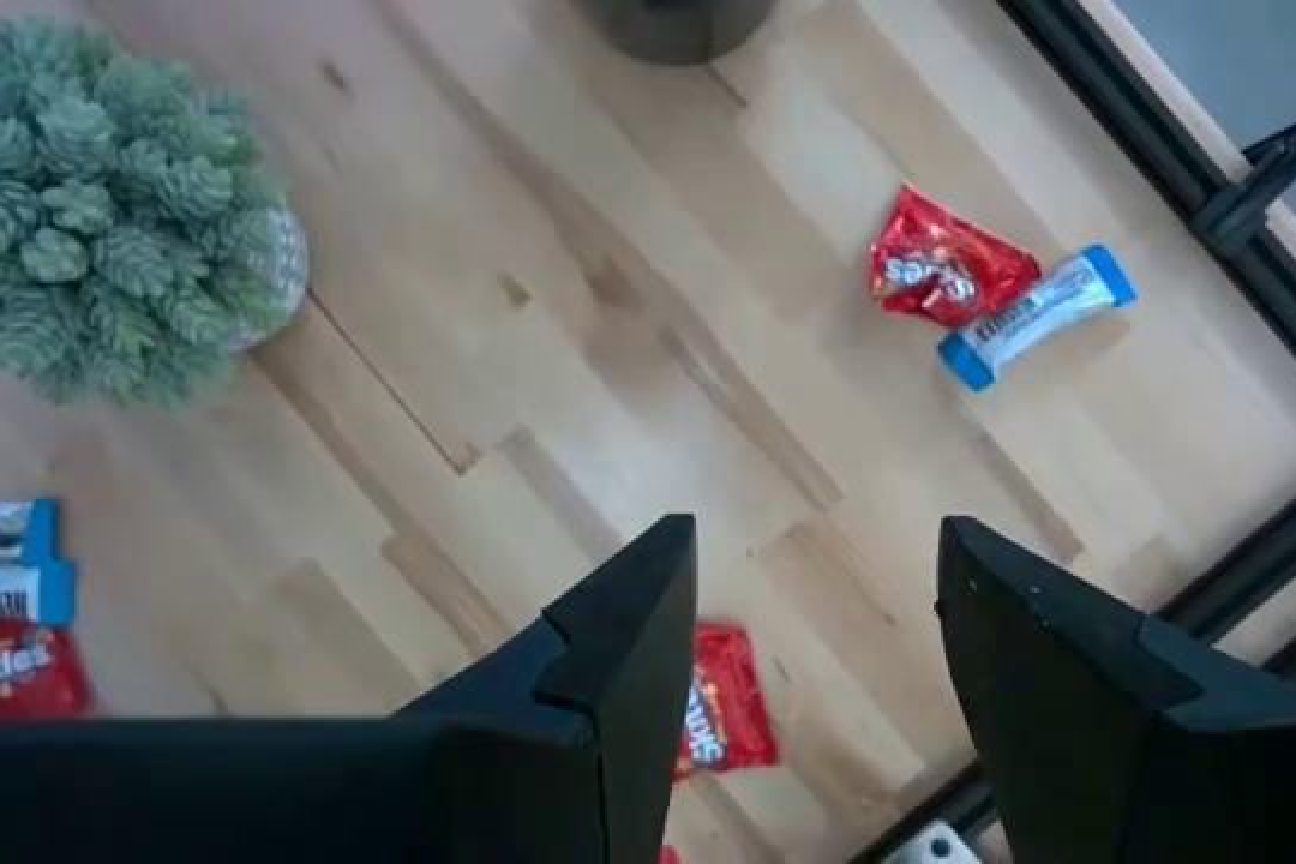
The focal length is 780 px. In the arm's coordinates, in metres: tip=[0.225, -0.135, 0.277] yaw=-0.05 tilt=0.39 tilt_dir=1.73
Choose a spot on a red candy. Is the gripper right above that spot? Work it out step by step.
Red candy: at (949, 274)
Spot straight below the gripper: (829, 474)
Gap right in the picture ≈ 0.056 m
Gap up in the picture ≈ 0.096 m
Picture right, in the arm's axes = (cos(yaw), sin(yaw)) = (cos(-0.05), sin(-0.05)) = (0.999, -0.050)
Picture up, in the arm's axes = (-sin(yaw), cos(yaw)) = (0.050, 0.999)
Move = gap right * picture right + gap up * picture up = 0.056 * (0.999, -0.050) + 0.096 * (0.050, 0.999) = (0.061, 0.093) m
Target = tip + move = (0.225, -0.135) + (0.061, 0.093) = (0.286, -0.042) m
Distance to move = sqrt(0.061^2 + 0.093^2) = 0.111 m
Lined up (within 0.02 m)? 0.111 >= 0.02, so no
